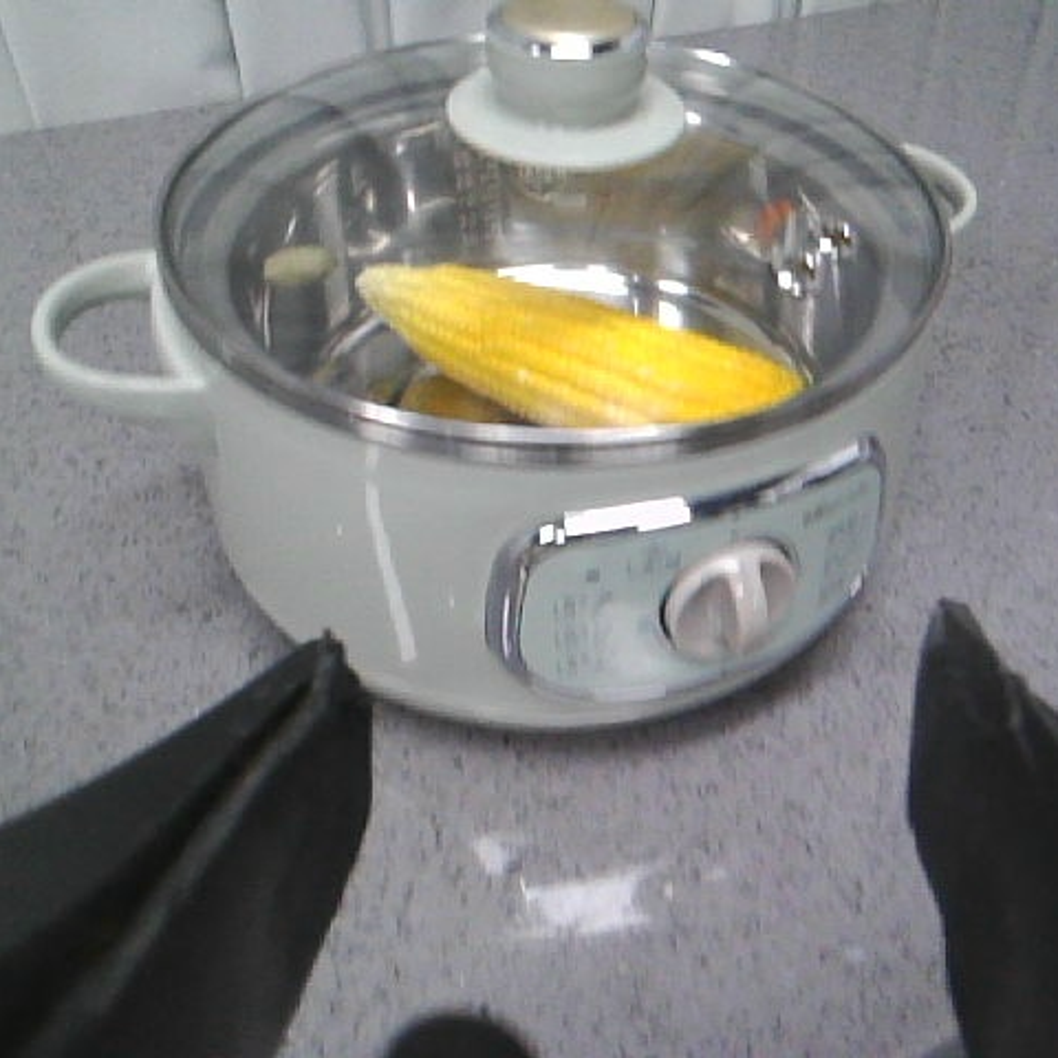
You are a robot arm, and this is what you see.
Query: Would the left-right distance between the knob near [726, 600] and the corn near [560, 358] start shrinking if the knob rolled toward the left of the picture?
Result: yes
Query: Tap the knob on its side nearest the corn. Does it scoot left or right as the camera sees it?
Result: right
